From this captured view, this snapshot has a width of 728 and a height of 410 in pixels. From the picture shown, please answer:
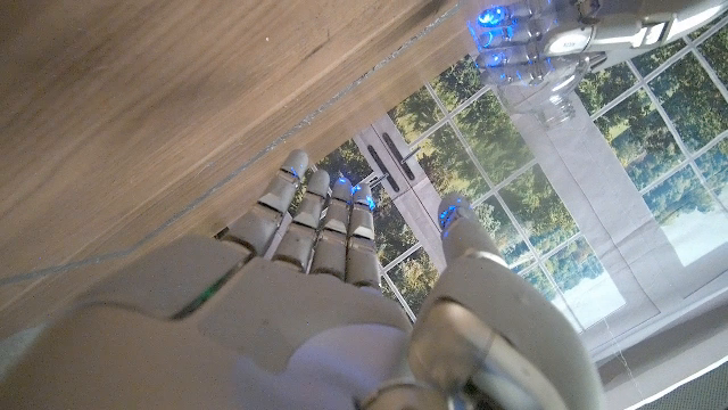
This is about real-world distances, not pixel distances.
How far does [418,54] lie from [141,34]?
0.356 m

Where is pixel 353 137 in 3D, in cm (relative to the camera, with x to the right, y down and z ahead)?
(-3.6, -17.0, 61.0)

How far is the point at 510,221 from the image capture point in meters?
0.615

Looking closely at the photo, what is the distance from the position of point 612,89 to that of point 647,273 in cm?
40.8

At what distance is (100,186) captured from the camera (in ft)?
0.711

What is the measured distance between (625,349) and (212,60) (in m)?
0.944

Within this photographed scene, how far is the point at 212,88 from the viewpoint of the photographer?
0.645 feet

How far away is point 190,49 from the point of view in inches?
6.20

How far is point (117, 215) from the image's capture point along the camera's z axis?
275 mm

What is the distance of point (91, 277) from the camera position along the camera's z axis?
377 millimetres

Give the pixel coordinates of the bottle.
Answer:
(559,108)

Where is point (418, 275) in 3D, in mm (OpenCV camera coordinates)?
(125, 141, 638)

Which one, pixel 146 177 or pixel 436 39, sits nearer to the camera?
pixel 146 177

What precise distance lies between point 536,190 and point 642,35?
473mm

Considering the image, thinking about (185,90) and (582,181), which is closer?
(185,90)

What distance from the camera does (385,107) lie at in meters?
0.558

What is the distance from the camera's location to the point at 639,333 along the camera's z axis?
61.4 centimetres

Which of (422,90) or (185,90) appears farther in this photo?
(422,90)
